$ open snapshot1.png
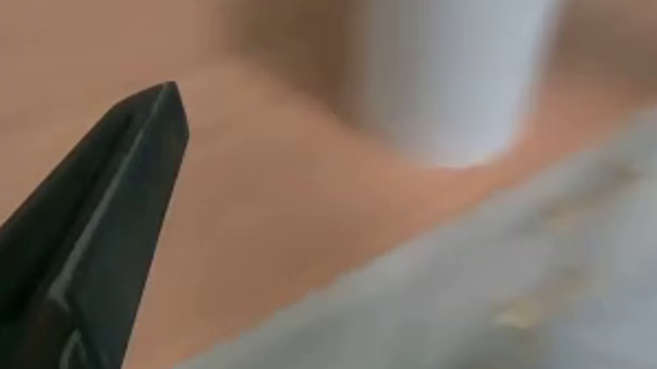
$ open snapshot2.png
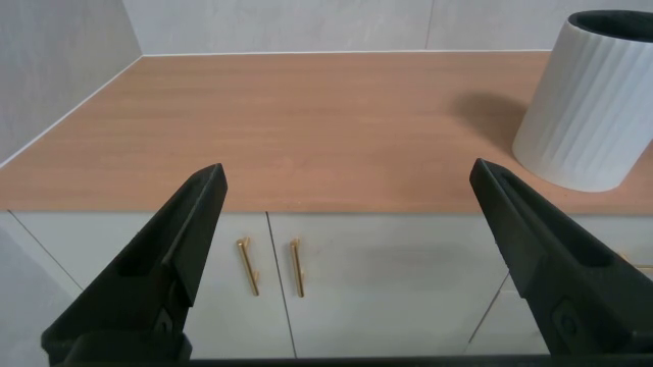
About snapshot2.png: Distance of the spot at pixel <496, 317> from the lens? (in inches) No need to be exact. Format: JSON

{"answer_in": 28}

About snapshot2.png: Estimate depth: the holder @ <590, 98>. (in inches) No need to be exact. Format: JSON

{"answer_in": 16}

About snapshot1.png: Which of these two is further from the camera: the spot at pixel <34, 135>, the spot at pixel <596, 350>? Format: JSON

{"answer": "spot at pixel <596, 350>"}

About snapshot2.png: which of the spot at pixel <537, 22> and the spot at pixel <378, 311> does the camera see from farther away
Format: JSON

{"answer": "spot at pixel <537, 22>"}

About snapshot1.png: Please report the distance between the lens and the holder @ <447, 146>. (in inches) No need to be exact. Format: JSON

{"answer_in": 22}

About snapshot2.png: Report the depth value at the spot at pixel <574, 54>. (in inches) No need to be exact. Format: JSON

{"answer_in": 15}

